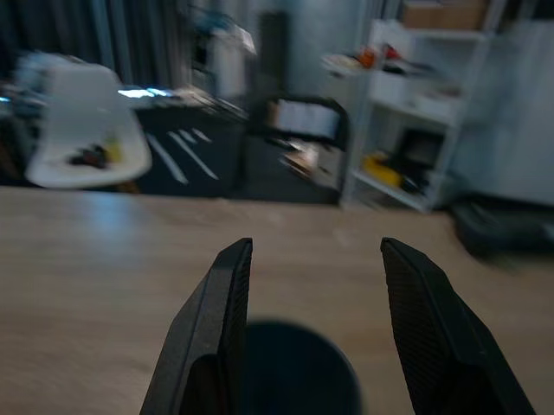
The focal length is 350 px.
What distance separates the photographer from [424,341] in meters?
0.07

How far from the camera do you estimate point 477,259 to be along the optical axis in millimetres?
410

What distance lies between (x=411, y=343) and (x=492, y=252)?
1.261ft

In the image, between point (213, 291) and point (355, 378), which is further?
point (355, 378)

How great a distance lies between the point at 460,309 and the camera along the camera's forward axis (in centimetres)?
7.3

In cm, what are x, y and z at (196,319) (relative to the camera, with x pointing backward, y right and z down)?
(-7.1, -1.6, 2.3)

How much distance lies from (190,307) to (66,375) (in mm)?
237

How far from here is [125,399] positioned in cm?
23.5

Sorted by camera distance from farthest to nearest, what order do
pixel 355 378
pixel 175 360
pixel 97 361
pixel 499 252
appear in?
pixel 499 252 → pixel 97 361 → pixel 355 378 → pixel 175 360

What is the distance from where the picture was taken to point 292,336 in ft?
0.69

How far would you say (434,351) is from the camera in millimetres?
70

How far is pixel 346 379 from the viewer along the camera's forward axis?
18.9 cm

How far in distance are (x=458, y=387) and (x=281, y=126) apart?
127.8 centimetres

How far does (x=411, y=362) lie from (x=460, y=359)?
1.9 cm

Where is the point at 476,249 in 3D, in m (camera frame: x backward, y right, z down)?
(-0.407, 0.231, 0.049)

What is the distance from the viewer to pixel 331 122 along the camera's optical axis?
4.118 feet

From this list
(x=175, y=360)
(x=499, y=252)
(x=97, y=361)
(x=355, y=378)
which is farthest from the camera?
(x=499, y=252)

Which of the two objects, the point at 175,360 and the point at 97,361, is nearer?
the point at 175,360

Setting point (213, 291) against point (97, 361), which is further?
point (97, 361)

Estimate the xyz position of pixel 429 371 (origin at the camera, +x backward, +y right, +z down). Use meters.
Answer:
(-0.072, 0.031, 0.033)

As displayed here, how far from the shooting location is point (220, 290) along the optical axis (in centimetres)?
7.7
